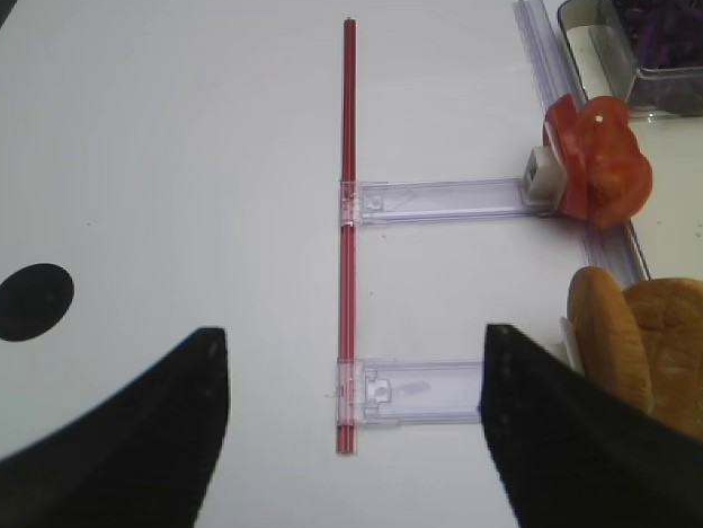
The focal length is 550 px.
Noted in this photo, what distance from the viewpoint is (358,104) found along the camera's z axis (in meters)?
0.466

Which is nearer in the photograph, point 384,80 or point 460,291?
point 460,291

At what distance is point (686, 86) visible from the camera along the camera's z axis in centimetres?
40.3

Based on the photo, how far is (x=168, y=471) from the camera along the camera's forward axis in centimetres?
8.8

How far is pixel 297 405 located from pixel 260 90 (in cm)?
28.5

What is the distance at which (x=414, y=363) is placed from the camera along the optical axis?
1.131ft

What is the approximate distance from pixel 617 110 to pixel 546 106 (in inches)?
3.64

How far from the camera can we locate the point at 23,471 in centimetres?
6.7

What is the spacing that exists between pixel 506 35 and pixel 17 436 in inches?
19.19

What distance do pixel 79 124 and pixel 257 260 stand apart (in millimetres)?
227

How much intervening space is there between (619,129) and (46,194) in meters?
0.427

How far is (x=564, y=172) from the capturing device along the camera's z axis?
1.156 feet

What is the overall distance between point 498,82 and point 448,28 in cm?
8.5

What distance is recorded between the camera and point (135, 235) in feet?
1.360

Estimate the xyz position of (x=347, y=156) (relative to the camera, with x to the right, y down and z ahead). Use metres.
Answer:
(-0.003, -0.086, 0.436)

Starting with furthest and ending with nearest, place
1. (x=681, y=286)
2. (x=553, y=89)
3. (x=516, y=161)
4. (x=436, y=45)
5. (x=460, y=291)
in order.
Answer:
1. (x=436, y=45)
2. (x=553, y=89)
3. (x=516, y=161)
4. (x=460, y=291)
5. (x=681, y=286)

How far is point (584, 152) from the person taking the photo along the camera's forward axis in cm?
35.6

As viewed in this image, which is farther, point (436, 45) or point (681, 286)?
point (436, 45)

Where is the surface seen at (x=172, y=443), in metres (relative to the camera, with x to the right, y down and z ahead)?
(-0.028, 0.028, 0.090)

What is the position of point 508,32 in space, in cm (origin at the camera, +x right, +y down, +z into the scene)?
(14.3, -21.1, 49.6)

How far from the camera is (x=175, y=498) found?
9.1 cm

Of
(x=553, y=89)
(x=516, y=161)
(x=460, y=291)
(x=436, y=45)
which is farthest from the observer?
(x=436, y=45)

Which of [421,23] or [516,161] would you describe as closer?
[516,161]
